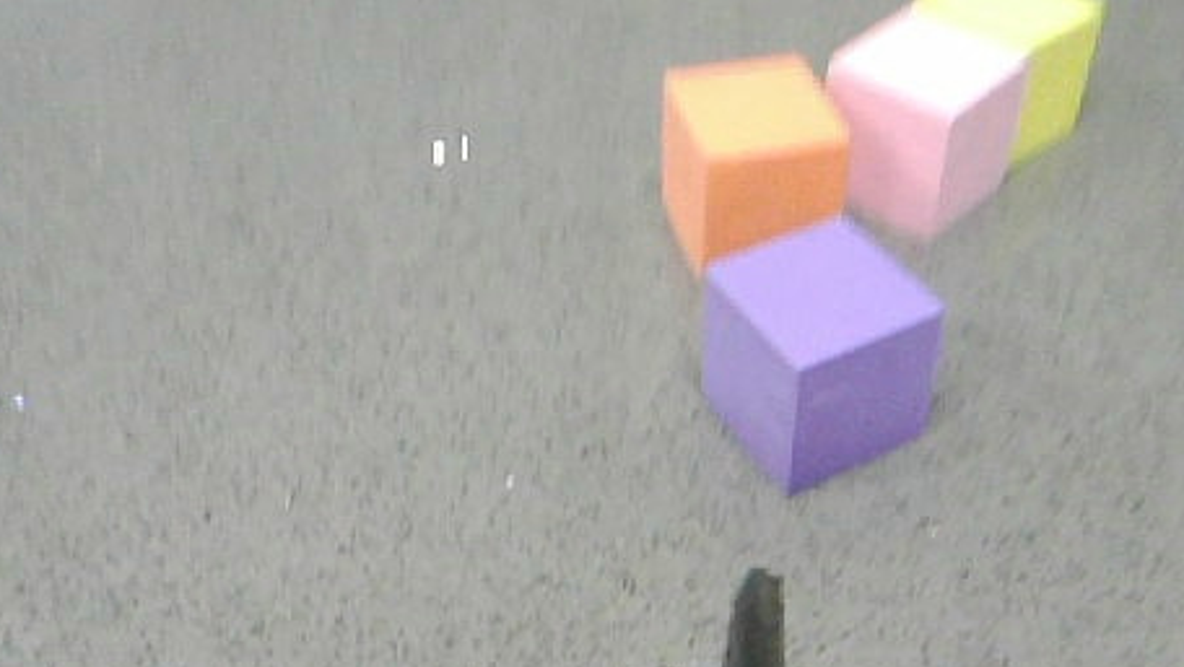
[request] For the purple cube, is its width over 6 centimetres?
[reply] Yep
